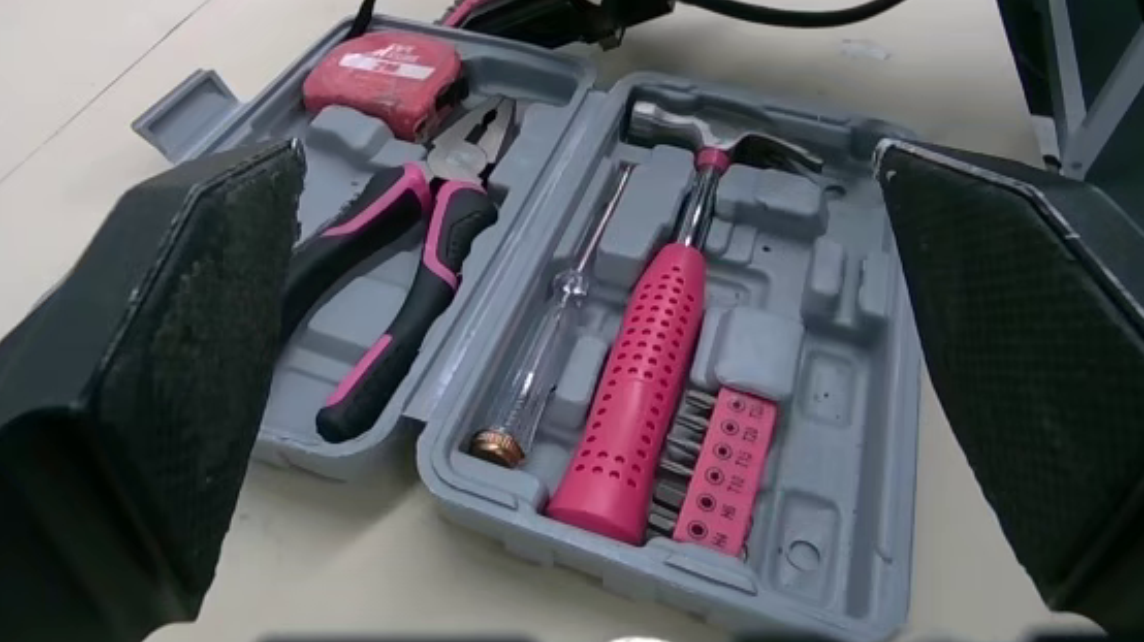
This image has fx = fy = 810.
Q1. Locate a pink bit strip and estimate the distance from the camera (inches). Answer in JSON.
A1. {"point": [707, 455], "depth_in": 8.0}

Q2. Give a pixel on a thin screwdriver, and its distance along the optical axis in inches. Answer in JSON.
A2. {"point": [556, 329], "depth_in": 9.4}

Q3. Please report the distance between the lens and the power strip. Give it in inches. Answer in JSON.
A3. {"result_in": null}

